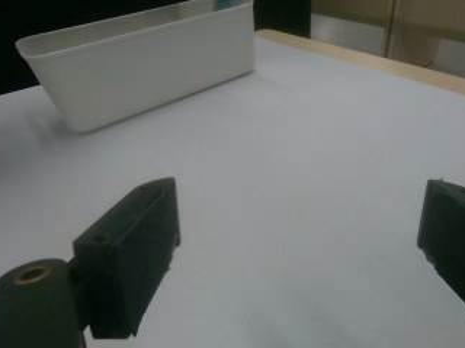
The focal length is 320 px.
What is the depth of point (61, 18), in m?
0.766
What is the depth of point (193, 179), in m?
0.292
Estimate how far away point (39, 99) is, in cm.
45.3
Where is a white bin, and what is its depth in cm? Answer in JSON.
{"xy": [115, 65], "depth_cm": 34.8}
